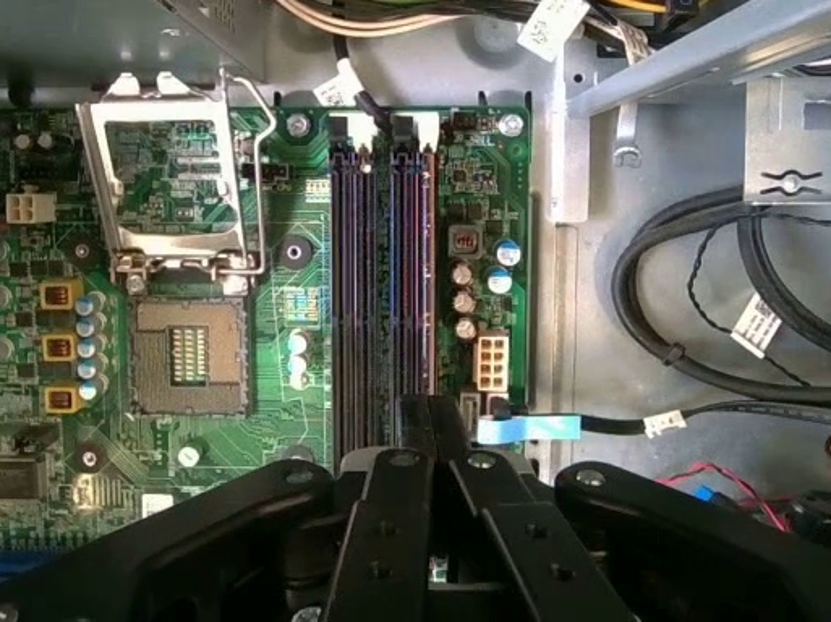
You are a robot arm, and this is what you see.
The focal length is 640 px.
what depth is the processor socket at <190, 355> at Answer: 22.5 centimetres
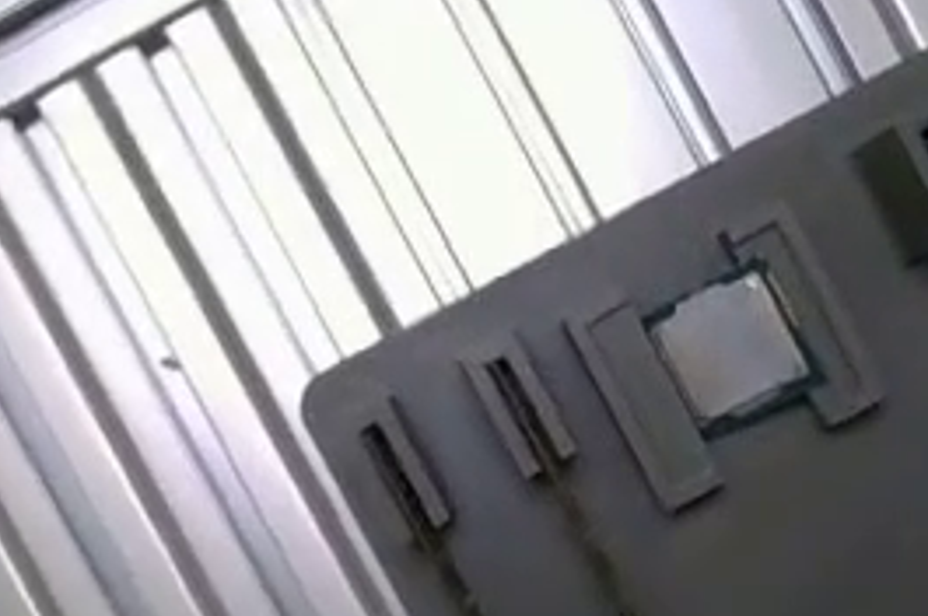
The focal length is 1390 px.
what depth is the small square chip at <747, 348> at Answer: 35.5 centimetres
